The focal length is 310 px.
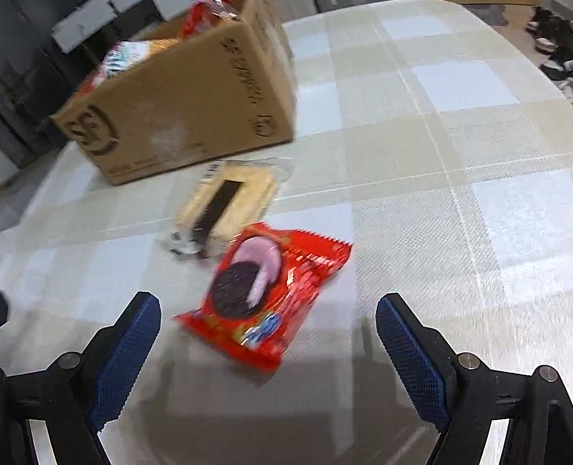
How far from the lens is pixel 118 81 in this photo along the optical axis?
204mm

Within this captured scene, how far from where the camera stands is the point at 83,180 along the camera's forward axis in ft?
1.193

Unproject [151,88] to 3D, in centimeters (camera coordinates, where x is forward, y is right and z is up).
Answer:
(21.2, -10.6, 11.3)

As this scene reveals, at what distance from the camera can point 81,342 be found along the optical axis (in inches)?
8.34

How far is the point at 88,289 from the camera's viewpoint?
9.59 inches

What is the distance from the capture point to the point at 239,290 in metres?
0.162

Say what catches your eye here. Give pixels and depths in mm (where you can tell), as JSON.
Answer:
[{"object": "red cookie packet", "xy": [268, 296], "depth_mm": 156}, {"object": "clear-wrapped cracker pack", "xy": [225, 202]}]

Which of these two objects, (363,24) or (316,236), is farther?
(363,24)

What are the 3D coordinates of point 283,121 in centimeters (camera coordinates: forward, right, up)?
(24.1, -0.2, 8.9)

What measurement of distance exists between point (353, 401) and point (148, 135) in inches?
10.21

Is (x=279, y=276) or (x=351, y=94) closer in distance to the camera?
(x=279, y=276)

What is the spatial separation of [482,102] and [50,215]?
53.5 centimetres

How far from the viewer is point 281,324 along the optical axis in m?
0.153

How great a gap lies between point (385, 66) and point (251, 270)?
25.8 cm

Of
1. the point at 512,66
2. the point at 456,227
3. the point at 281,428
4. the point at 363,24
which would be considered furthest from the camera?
the point at 363,24

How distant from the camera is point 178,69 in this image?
19.9 centimetres

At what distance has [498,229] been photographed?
159 mm

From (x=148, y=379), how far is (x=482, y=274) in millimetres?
214
